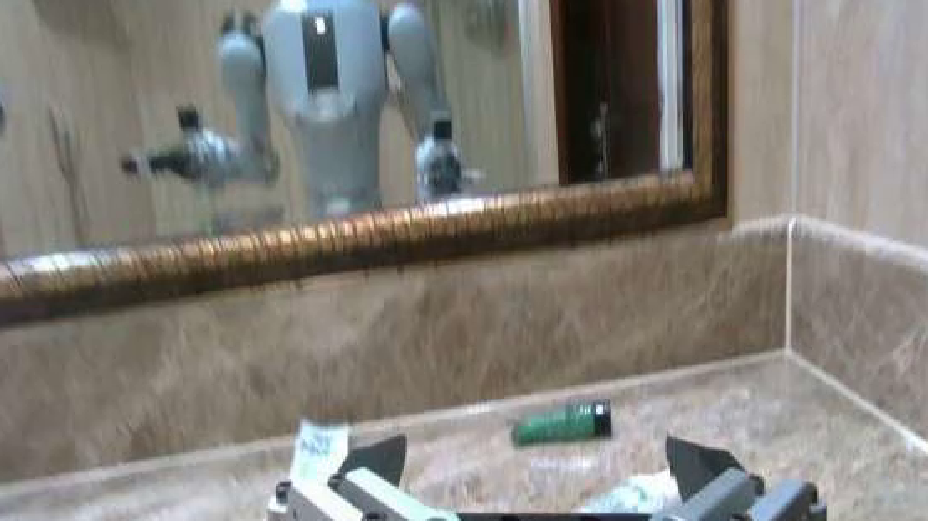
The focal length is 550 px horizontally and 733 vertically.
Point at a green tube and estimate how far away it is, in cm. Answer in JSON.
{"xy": [561, 424], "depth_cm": 54.6}
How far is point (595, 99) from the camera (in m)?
1.791
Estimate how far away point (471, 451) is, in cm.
55.1
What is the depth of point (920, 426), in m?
0.480
